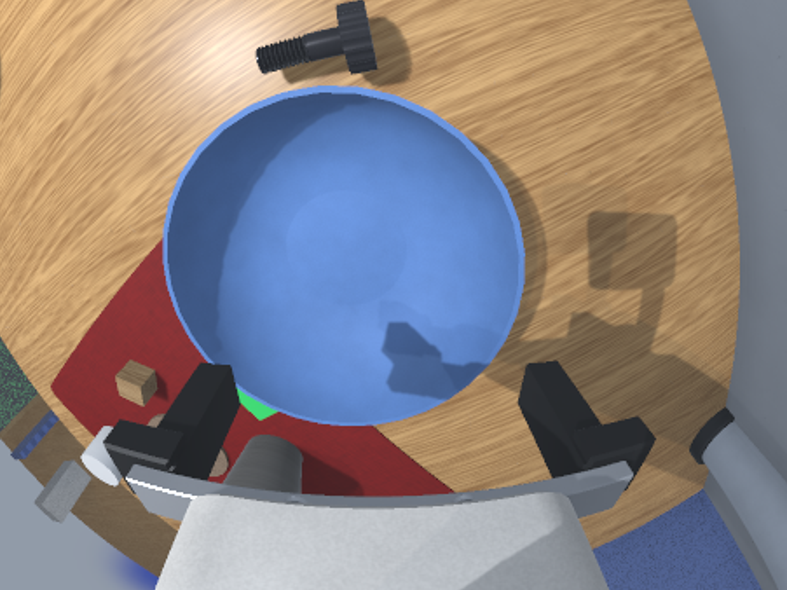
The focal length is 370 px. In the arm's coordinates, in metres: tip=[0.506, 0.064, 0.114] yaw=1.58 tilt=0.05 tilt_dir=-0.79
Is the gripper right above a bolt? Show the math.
Bolt: pixel (327, 44)
Spot straight below the gripper: (385, 262)
Gap right in the picture ≈ -0.028 m
Gap up in the picture ≈ 0.122 m
Picture right, in the arm's axes = (cos(yaw), sin(yaw)) = (cos(1.58), sin(1.58)) = (-0.009, 1.000)
Picture up, in the arm's axes = (-sin(yaw), cos(yaw)) = (-1.000, -0.009)
Move = gap right * picture right + gap up * picture up = -0.028 * (-0.009, 1.000) + 0.122 * (-1.000, -0.009) = (-0.122, -0.029) m
New position = tip + move = (0.506, 0.064) + (-0.122, -0.029) = (0.384, 0.035) m
Distance to move = sqrt((-0.122)^2 + (-0.029)^2) = 0.125 m
Lined up (within 0.02 m)? 0.125 >= 0.02, so no
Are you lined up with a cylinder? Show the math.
Cylinder: pixel (100, 459)
Spot straight below the gripper: (385, 262)
Gap right in the picture ≈ -0.291 m
Gap up in the picture ≈ -0.210 m
Picture right, in the arm's axes = (cos(yaw), sin(yaw)) = (cos(1.58), sin(1.58)) = (-0.009, 1.000)
Picture up, in the arm's axes = (-sin(yaw), cos(yaw)) = (-1.000, -0.009)
Move = gap right * picture right + gap up * picture up = -0.291 * (-0.009, 1.000) + (-0.210) * (-1.000, -0.009) = (0.213, -0.289) m
New position = tip + move = (0.506, 0.064) + (0.213, -0.289) = (0.719, -0.225) m
Distance to move = sqrt(0.213^2 + (-0.289)^2) = 0.359 m
Lined up (within 0.02 m)? 0.359 >= 0.02, so no
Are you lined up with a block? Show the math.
Block: pixel (136, 383)
Spot straight below the gripper: (385, 262)
Gap right in the picture ≈ -0.202 m
Gap up in the picture ≈ -0.104 m
Picture right, in the arm's axes = (cos(yaw), sin(yaw)) = (cos(1.58), sin(1.58)) = (-0.009, 1.000)
Picture up, in the arm's axes = (-sin(yaw), cos(yaw)) = (-1.000, -0.009)
Move = gap right * picture right + gap up * picture up = -0.202 * (-0.009, 1.000) + (-0.104) * (-1.000, -0.009) = (0.106, -0.201) m
New position = tip + move = (0.506, 0.064) + (0.106, -0.201) = (0.612, -0.137) m
Distance to move = sqrt(0.106^2 + (-0.201)^2) = 0.227 m
Lined up (within 0.02 m)? 0.227 >= 0.02, so no
